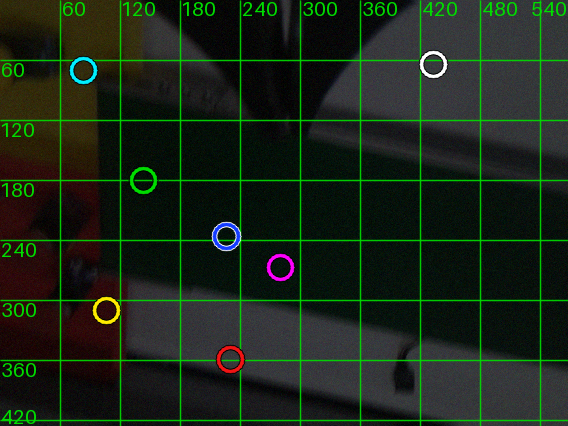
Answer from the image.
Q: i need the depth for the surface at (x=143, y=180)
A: Approximately 313 mm.
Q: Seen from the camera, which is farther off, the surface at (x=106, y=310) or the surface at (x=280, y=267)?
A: The surface at (x=106, y=310).
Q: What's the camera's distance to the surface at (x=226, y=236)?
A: Approximately 330 mm.
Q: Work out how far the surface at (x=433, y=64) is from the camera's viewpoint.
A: Approximately 320 mm.
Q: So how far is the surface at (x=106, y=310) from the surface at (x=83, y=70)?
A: Approximately 249 mm.
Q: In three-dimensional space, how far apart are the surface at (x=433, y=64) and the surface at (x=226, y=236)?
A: Approximately 198 mm.
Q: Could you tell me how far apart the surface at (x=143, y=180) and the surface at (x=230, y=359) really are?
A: Approximately 262 mm.
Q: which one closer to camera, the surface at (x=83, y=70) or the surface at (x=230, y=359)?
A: The surface at (x=83, y=70).
